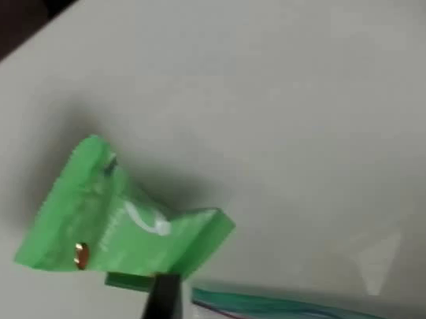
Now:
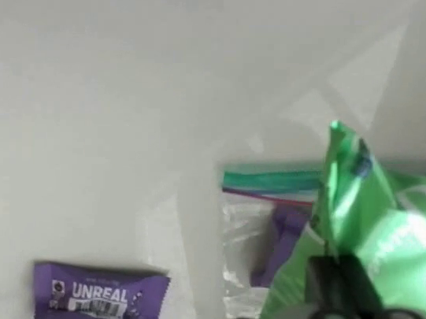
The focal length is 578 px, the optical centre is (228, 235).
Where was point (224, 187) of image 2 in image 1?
[193, 300]
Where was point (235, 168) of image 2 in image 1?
[201, 285]
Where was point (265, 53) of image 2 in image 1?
[232, 194]
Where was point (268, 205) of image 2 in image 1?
out of view
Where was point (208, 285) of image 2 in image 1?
out of view
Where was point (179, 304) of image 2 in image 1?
out of view
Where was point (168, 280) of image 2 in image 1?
out of view
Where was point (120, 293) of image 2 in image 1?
out of view
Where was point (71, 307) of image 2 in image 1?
out of view
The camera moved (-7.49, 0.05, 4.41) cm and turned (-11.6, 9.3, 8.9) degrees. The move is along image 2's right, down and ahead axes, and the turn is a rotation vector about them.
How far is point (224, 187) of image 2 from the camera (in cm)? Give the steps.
Match in image 1: (193, 300)
Lens distortion: small
Without the rotation = (193, 300) rotated by (11.6, -9.3, -8.9) degrees = (99, 195)
Shift in x = 99 − 224 = -125 px
Pixels from centre = 99 − 228 = -129 px
Depth = (focal length × move right − pixels from centre × move ahead) ÷ shift = (578 × (-7.49) − (-129) × 4.41) ÷ (-125) = (-4329.22 − (-568.89)) ÷ (-125) = -3760.33 ÷ (-125) = 30.1 cm
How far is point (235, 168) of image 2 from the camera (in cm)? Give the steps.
Match in image 1: (201, 285)
Lens distortion: small
Without the rotation = (201, 285) rotated by (11.6, -9.3, -8.9) degrees = (104, 179)
Shift in x = 104 − 235 = -131 px
Pixels from centre = 104 − 228 = -124 px
Depth = (focal length × move right − pixels from centre × move ahead) ÷ shift = (578 × (-7.49) − (-124) × 4.41) ÷ (-131) = (-4329.22 − (-546.84)) ÷ (-131) = -3782.38 ÷ (-131) = 28.9 cm
